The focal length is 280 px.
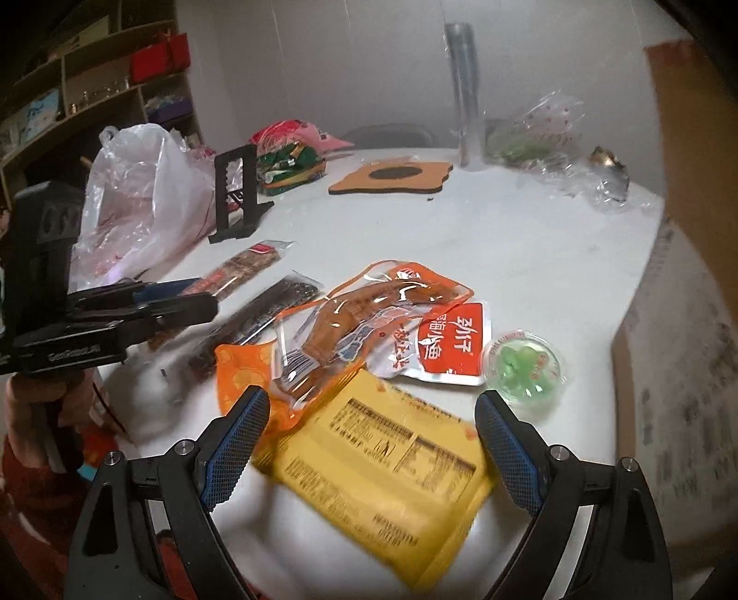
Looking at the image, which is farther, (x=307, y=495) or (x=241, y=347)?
(x=241, y=347)

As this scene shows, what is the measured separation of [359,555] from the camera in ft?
0.289

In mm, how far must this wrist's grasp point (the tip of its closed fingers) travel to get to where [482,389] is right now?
63

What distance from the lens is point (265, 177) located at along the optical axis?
19.25 inches

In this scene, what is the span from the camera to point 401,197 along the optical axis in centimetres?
37.5

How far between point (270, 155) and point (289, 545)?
0.588 metres

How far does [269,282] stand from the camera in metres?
0.258

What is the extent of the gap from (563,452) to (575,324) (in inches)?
5.33

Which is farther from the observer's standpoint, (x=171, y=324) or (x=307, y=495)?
(x=171, y=324)

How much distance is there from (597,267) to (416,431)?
9.35 inches

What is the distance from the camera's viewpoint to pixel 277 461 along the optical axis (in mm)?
111

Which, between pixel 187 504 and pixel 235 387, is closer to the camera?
pixel 187 504

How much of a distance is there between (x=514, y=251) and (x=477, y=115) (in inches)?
13.34

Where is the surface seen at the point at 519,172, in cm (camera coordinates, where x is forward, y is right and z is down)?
(43.6, 28.7, -26.8)

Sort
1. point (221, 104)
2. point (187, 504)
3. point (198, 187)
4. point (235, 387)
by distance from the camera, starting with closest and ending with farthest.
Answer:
1. point (187, 504)
2. point (235, 387)
3. point (198, 187)
4. point (221, 104)

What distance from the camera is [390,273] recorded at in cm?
21.1

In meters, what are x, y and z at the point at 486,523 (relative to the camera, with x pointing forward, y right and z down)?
(0.091, 0.052, 0.091)

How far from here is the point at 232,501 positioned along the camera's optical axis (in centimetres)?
11.0

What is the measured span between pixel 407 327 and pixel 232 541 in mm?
156

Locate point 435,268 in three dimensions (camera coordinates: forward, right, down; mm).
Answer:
(233, 57, -38)

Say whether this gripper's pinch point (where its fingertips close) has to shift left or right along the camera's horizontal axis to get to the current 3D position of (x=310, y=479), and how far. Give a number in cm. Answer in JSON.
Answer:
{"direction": "left", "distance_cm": 2.5}

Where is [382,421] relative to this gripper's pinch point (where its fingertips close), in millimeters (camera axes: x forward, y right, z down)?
(-10, 5, 11)

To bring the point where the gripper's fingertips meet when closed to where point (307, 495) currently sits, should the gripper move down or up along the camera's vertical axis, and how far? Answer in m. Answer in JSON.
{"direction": "down", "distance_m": 0.038}

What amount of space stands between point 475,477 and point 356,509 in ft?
0.157

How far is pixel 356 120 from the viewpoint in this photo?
105.0cm

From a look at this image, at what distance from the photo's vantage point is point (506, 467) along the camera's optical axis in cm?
7.5

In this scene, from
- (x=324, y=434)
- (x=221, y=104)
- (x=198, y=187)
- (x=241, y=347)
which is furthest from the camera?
(x=221, y=104)
